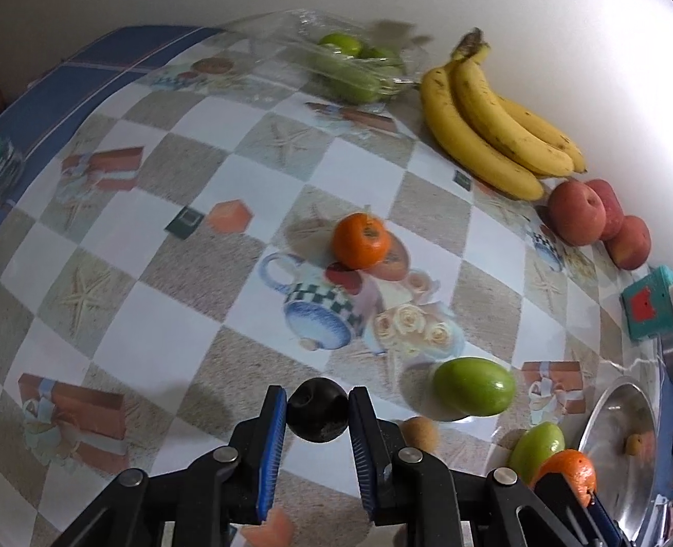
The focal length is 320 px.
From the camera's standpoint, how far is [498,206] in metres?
0.28

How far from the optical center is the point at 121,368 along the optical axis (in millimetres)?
152

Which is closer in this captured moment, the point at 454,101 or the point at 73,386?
the point at 73,386

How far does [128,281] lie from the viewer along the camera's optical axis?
0.18 metres

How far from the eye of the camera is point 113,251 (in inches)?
7.17

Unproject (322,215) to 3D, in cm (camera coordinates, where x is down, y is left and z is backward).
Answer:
(-4.2, 1.0, -22.8)

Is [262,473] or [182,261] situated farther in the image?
[182,261]

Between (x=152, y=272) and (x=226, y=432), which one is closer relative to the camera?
(x=226, y=432)

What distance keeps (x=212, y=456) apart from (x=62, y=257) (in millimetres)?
210

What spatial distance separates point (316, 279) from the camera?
20.6 cm

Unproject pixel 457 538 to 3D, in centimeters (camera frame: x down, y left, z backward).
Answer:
(4.9, -2.5, -4.1)

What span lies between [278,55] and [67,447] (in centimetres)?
39.6

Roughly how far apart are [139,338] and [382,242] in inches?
6.42

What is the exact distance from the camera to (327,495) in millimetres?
148

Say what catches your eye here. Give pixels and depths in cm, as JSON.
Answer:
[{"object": "small brown fruit", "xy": [420, 432], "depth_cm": 15.6}, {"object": "small dark round fruit", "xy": [317, 418], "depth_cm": 11.0}]

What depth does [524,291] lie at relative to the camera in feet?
0.79

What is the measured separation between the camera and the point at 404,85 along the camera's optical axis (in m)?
0.27

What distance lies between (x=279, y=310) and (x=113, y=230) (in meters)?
0.14
